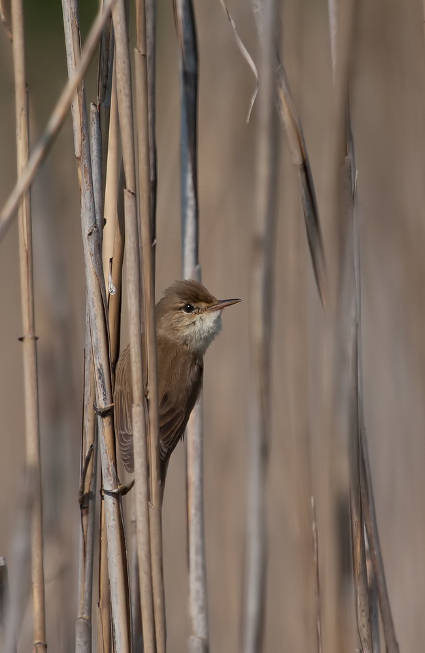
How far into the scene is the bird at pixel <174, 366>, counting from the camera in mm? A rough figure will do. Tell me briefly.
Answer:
Depth: 384 mm.
